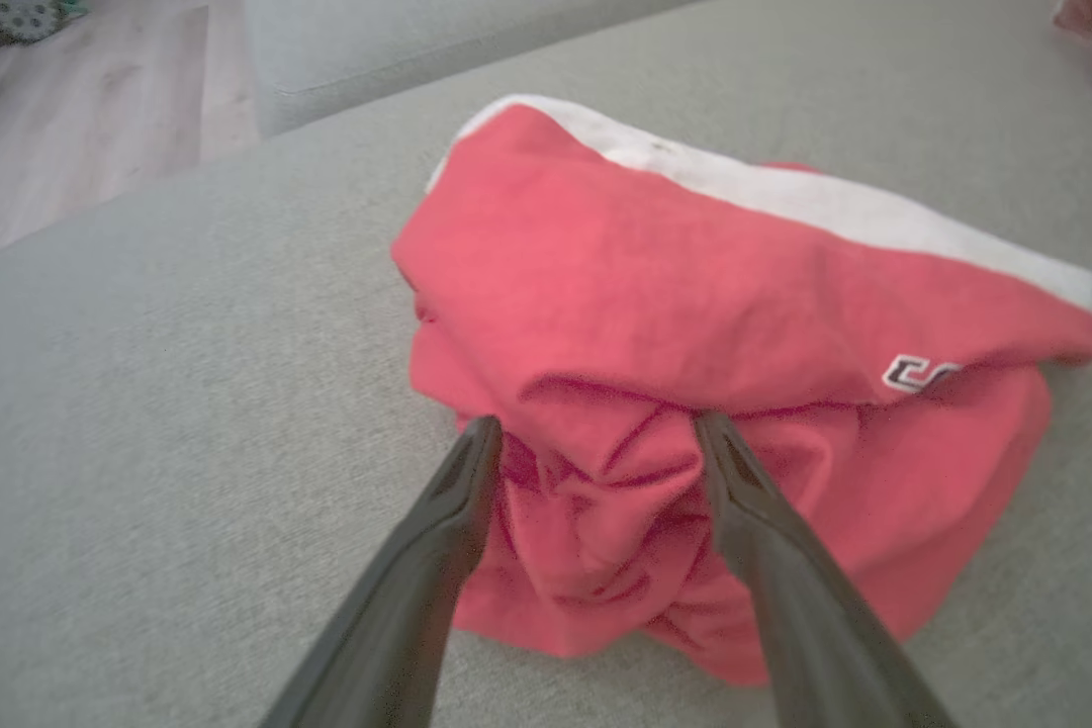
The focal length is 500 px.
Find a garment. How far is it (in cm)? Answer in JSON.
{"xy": [717, 293], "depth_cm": 11.2}
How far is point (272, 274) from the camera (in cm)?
22.5
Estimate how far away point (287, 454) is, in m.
0.17
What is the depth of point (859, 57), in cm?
27.6
